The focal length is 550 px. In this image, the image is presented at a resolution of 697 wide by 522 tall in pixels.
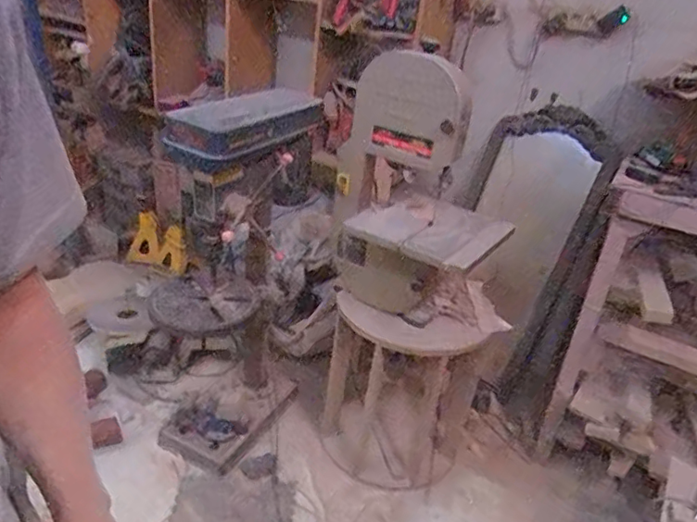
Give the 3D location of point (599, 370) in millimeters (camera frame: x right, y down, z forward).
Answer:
(694, 304, 1531)

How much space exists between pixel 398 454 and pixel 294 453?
305 mm

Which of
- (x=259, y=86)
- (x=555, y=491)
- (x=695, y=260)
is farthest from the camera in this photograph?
(x=259, y=86)

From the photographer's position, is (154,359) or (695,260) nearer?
(695,260)

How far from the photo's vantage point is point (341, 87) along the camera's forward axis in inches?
74.03

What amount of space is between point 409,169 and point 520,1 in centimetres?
92.7

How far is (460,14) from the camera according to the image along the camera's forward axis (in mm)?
1826

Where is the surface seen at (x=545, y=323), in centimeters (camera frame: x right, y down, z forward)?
(61.4, 19.5, 172.3)

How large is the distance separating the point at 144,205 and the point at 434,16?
143.1 centimetres

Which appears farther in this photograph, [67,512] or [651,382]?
[651,382]

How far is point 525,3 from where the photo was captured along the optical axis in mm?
1774

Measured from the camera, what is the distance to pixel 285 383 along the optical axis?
1.745m

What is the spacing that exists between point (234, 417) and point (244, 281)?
1.391ft

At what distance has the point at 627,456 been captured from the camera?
1.515 metres

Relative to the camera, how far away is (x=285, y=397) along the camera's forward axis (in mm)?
1708

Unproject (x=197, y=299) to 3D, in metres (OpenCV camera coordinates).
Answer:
(-0.387, 0.099, 1.420)

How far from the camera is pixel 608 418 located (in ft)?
4.684

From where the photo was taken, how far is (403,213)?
1.324 m

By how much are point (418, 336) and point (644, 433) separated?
611mm

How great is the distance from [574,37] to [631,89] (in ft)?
1.171

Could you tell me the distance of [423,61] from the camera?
113.7 centimetres

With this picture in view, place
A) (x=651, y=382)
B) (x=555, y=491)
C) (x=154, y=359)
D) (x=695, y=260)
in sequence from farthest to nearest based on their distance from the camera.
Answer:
(x=154, y=359) > (x=555, y=491) > (x=651, y=382) > (x=695, y=260)

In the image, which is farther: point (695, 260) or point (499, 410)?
point (499, 410)
